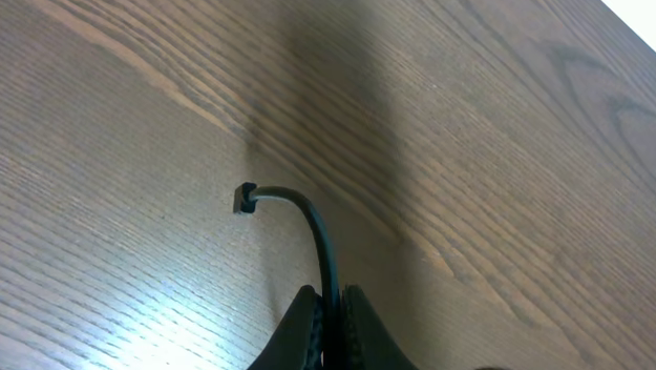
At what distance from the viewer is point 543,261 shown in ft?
1.047

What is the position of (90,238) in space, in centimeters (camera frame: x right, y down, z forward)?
(-15.4, 3.4, 22.0)

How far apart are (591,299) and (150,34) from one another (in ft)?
1.486

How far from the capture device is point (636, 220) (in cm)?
35.8

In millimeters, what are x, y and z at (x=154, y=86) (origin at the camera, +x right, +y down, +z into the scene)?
(-122, -69, 239)

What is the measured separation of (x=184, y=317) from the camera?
0.231 meters

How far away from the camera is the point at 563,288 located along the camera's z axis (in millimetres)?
323

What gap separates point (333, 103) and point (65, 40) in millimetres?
188

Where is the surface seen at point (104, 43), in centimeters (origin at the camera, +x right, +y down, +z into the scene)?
(-15.3, -9.7, 23.2)

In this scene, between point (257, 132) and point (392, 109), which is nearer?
point (257, 132)

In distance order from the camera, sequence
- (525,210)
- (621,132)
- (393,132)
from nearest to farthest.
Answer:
(393,132) → (525,210) → (621,132)

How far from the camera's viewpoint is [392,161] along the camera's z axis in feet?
0.933

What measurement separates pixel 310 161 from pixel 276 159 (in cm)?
2.6

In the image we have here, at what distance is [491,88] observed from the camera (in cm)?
32.0

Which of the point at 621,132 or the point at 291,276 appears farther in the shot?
the point at 621,132

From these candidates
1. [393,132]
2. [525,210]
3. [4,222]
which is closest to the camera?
[4,222]

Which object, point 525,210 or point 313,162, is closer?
point 313,162

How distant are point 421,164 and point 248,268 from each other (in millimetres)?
164

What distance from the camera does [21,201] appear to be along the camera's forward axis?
0.212 metres

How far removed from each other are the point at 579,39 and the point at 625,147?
12.6 centimetres

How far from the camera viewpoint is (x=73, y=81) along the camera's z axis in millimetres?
225

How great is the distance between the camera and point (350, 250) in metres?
0.267

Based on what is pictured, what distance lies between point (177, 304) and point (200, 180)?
0.281 ft
